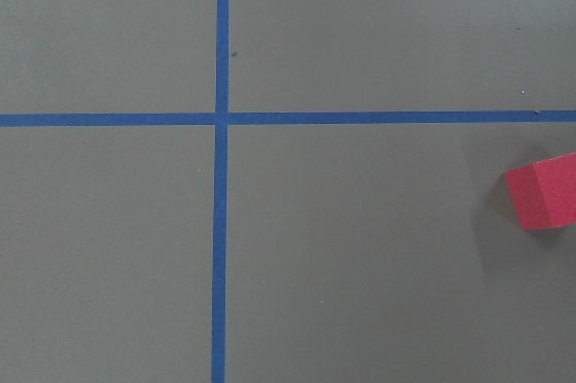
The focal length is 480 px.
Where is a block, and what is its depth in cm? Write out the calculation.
Pixel: (559, 191)
Endpoints: (549, 159), (568, 224)
Size in pixels = √((568 - 549)² + (224 - 159)²) = 68 px
Physical size ≈ 4.9 cm
Depth = focal length × physical size / size in pixels = 480 × 4.9 / 68 = 34.6 cm
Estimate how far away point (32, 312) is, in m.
0.36
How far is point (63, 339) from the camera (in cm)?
35.6
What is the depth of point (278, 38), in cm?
40.9
